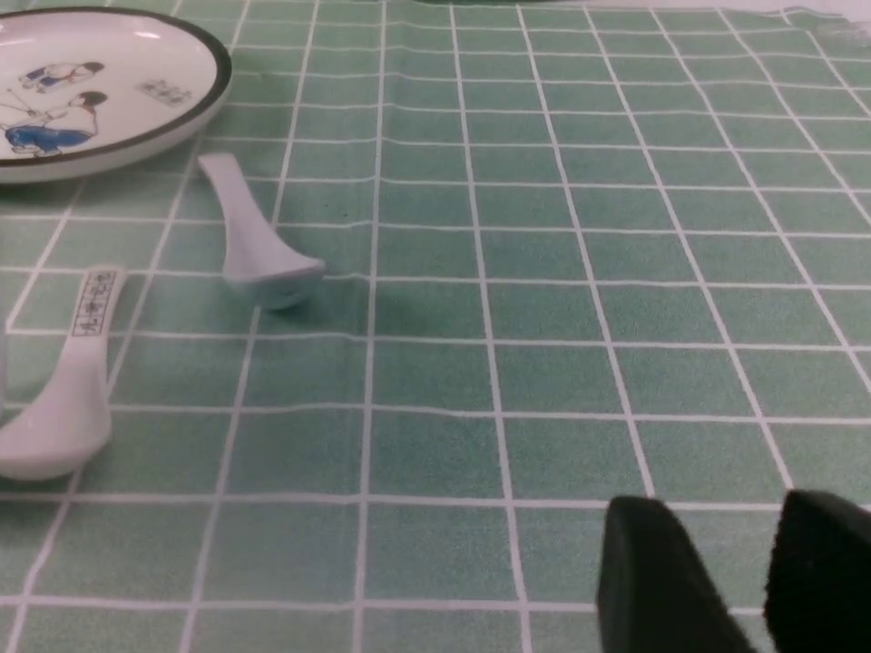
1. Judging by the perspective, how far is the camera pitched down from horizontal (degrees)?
42 deg
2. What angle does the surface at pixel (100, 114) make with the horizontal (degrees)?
1 deg
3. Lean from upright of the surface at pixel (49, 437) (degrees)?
67 deg
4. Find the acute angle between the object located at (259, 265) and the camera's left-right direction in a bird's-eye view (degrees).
59 deg
